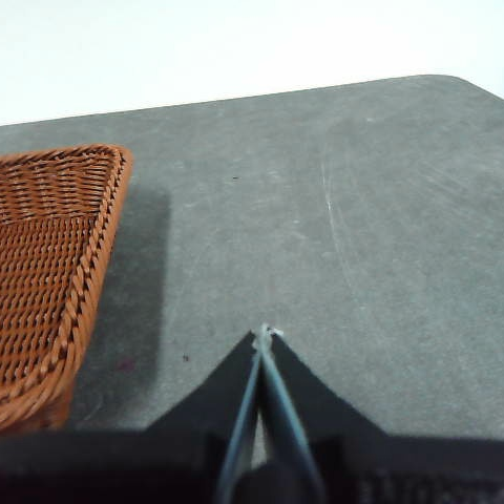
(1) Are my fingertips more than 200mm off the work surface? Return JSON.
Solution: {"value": false}
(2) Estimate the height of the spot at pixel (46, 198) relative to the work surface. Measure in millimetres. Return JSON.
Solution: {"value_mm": 30}
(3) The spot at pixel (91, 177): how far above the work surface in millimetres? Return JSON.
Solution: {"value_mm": 43}
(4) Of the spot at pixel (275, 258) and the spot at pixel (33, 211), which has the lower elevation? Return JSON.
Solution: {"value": "spot at pixel (275, 258)"}
